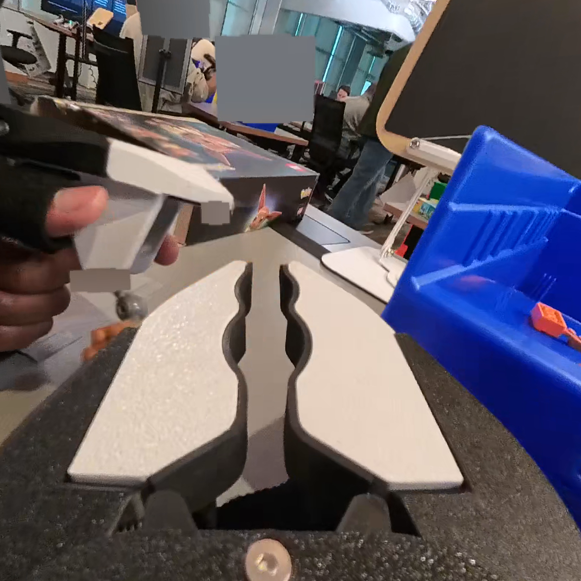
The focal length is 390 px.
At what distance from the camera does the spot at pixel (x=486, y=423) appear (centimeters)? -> around 7.6 cm
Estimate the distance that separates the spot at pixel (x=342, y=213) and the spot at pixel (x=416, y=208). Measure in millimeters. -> around 1028 mm
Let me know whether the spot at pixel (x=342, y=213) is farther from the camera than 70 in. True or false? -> true
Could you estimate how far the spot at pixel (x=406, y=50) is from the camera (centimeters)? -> around 203.9 cm
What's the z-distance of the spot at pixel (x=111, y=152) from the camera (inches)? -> around 5.9 in
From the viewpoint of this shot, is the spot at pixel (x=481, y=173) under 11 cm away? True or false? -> false
